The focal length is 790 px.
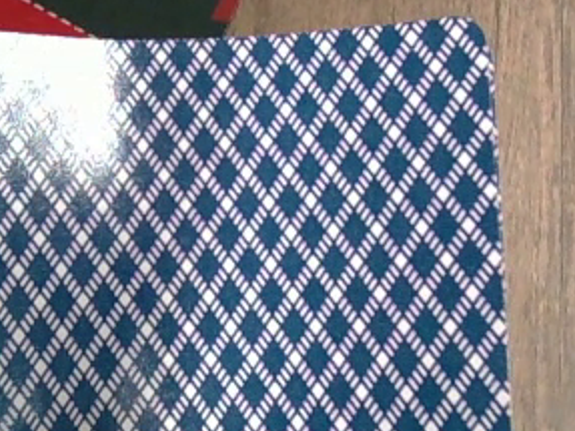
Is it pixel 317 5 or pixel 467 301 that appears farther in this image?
pixel 317 5

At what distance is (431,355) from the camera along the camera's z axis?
2.88 inches

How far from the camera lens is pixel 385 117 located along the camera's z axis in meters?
0.075

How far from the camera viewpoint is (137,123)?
0.235 feet

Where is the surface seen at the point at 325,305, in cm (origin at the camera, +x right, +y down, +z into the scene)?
(0.3, 0.8, 7.2)

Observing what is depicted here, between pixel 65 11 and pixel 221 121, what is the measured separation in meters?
0.289

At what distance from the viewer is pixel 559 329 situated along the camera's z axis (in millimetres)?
302

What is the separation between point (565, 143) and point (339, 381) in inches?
10.53

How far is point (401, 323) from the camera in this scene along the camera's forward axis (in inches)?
2.88

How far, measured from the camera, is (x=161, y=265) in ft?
0.231

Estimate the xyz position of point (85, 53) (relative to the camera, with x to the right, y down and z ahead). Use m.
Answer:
(-0.019, -0.015, 0.072)

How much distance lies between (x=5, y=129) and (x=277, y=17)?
0.897ft

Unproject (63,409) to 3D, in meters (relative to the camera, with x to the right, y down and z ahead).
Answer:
(-0.020, 0.017, 0.068)

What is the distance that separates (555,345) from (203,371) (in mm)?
255

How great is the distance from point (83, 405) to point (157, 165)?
0.074ft

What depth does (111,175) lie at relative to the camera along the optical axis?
0.071 metres

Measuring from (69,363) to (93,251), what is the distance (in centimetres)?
1.0

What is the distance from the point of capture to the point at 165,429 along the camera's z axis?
6.9 centimetres

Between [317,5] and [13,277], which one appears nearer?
[13,277]

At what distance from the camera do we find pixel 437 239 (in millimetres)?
74

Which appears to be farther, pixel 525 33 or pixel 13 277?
pixel 525 33
